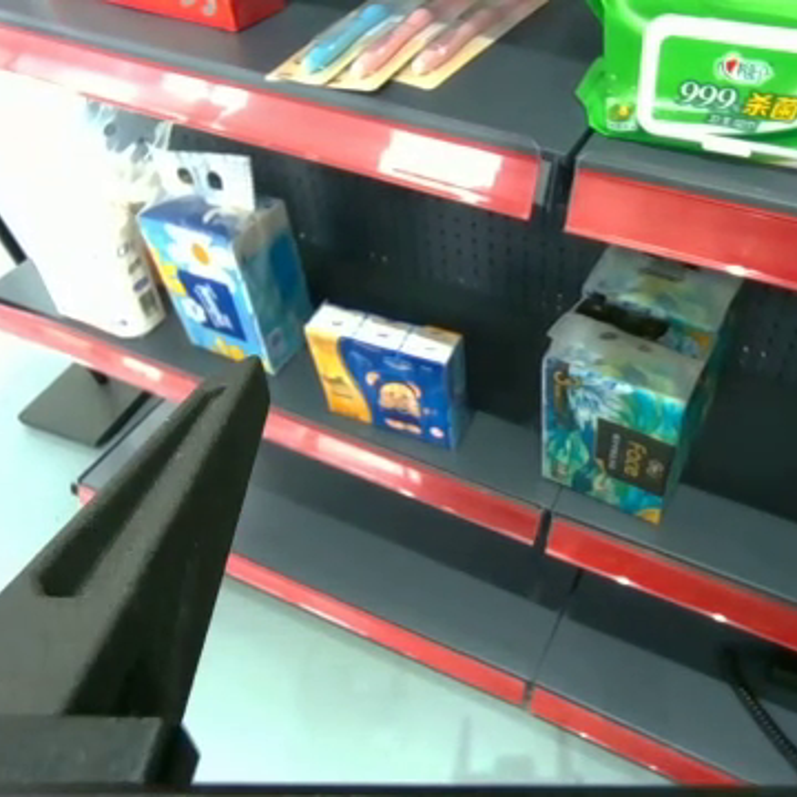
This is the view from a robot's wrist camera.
Q: Would the dark teal box at (640, 388) have to shift to the right or to the left to be centred horizontally in the shot? Format: JSON
A: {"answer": "left"}
Q: Considering only width, is the small blue box at (386, 366) narrow enough to pass between fingers opened to 30 cm? Format: JSON
A: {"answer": true}
Q: So in this shot, is the small blue box at (386, 366) right or left of the dark teal box at (640, 388)? Format: JSON
A: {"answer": "left"}
